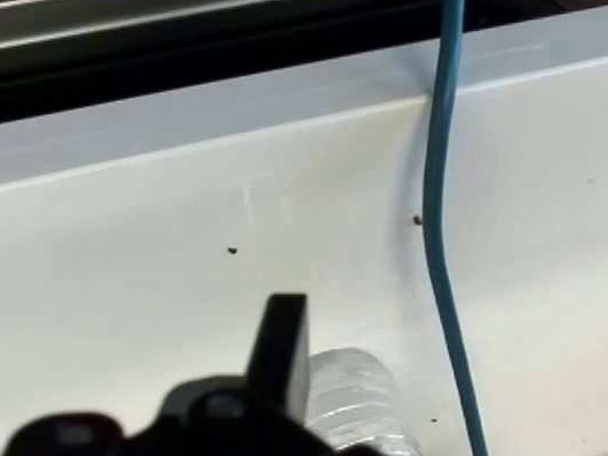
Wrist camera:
<question>Is the distance from the camera to the surface at (x=159, y=195) smaller than the distance from the camera to the surface at (x=378, y=275)? (Y/N)</question>
<answer>Y</answer>
<question>Where along the depth axis is the surface at (x=332, y=135), counting from the camera? Tell me briefly.</question>
<answer>Looks like 32.9cm.</answer>
<question>How far off is the surface at (x=499, y=33) from whoever took this picture? Answer in a sentence.</question>
<answer>The surface at (x=499, y=33) sits about 35.1cm away.</answer>
<question>Could you tell me how far apart the surface at (x=332, y=135) and the surface at (x=12, y=291) really are? Tell me briefly.</question>
<answer>About 13.7cm.</answer>
<question>The surface at (x=385, y=446) is less than 74cm from camera, true? (Y/N)</question>
<answer>Y</answer>
<question>Estimate, in the real 3D scene, the distance from the surface at (x=385, y=446) to the surface at (x=357, y=145). Answer in a sentence.</question>
<answer>My estimate is 14.2cm.</answer>
